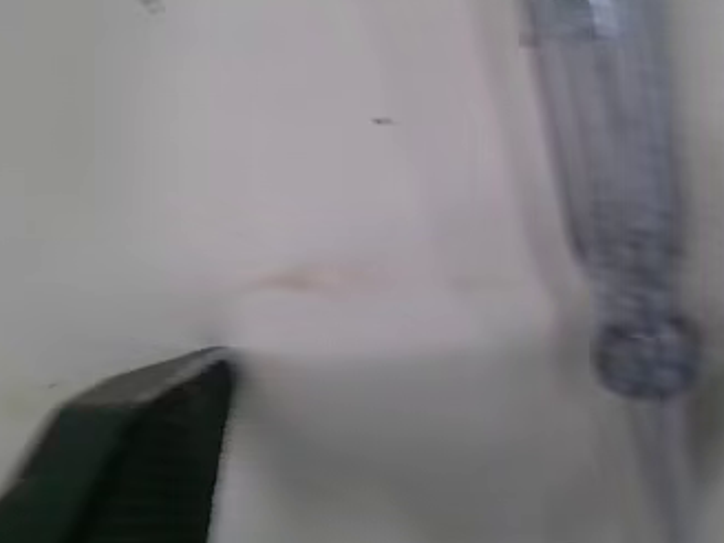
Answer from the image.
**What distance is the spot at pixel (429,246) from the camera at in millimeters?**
~93 millimetres

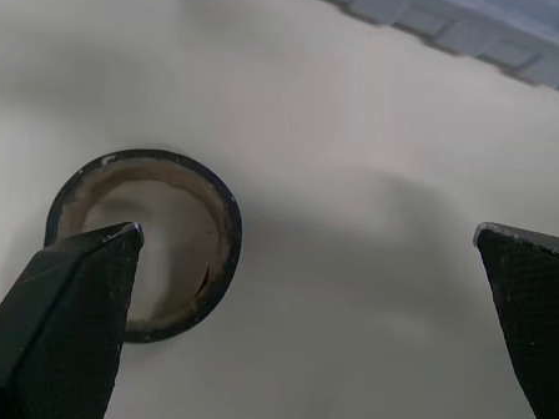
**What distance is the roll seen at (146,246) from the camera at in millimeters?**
~104 millimetres

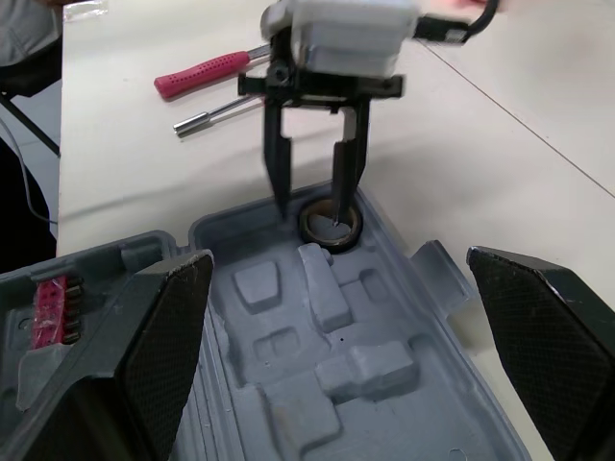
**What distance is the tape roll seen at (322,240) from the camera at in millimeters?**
~243 millimetres

